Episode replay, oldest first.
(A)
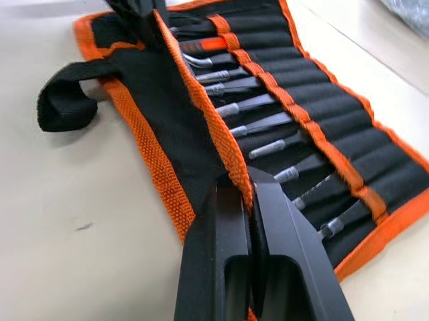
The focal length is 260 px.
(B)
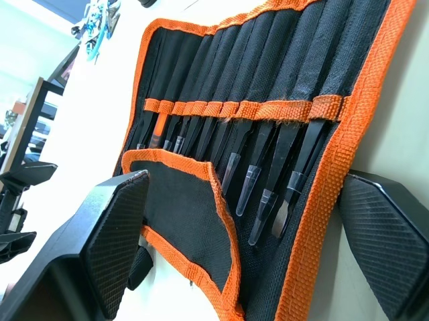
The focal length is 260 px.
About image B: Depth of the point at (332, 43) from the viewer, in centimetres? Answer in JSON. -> {"answer_cm": 10.9}
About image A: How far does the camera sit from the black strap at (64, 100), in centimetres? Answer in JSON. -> {"answer_cm": 11.9}
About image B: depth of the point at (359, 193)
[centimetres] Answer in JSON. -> {"answer_cm": 8.1}
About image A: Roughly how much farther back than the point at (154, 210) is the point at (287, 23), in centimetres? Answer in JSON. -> {"answer_cm": 10.8}
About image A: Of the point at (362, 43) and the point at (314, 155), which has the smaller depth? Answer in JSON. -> {"answer": "point at (314, 155)"}
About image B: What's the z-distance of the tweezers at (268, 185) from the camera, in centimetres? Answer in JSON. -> {"answer_cm": 11.6}
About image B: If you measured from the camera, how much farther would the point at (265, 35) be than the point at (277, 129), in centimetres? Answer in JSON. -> {"answer_cm": 2.0}
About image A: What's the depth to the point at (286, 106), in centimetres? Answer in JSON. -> {"answer_cm": 16.3}
